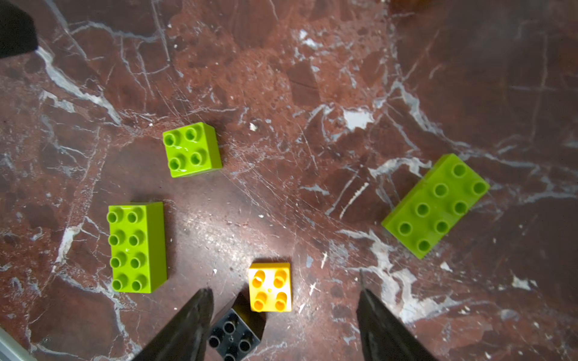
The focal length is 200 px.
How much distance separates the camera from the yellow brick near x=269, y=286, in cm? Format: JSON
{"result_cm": 15.4}
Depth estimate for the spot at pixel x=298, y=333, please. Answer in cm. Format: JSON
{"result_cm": 16.3}
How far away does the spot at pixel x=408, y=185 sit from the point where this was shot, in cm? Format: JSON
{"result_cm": 14.8}
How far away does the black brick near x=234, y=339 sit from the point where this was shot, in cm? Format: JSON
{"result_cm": 14.9}
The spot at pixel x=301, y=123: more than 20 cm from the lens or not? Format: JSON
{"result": false}
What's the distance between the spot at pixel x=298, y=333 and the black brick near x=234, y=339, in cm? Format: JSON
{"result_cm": 5.0}
